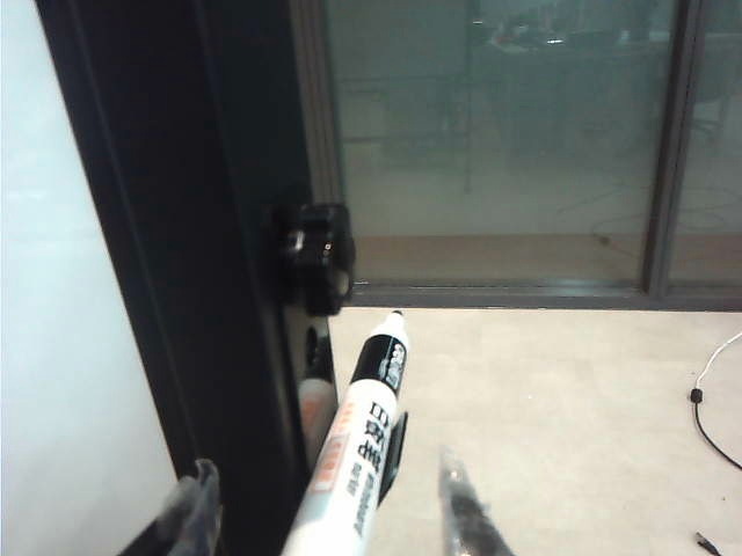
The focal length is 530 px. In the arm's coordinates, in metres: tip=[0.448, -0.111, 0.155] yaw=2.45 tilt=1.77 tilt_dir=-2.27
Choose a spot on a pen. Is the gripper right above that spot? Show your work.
Pen: pixel (354, 465)
Spot straight below the gripper: (332, 523)
Offset right in the image ≈ 0.003 m
Offset up in the image ≈ 0.015 m
Image right, in the arm's axes = (cos(yaw), sin(yaw)) = (cos(2.45), sin(2.45)) = (-0.770, 0.638)
Image up, in the arm's axes = (-sin(yaw), cos(yaw)) = (-0.638, -0.770)
Move = offset right * image right + offset up * image up = 0.003 * (-0.770, 0.638) + 0.015 * (-0.638, -0.770) = (-0.012, -0.010) m
New position = tip + move = (0.448, -0.111) + (-0.012, -0.010) = (0.436, -0.121) m
Length of the move = sqrt((-0.012)^2 + (-0.010)^2) = 0.016 m
Lined up (within 0.02 m)? 0.016 < 0.02, so yes
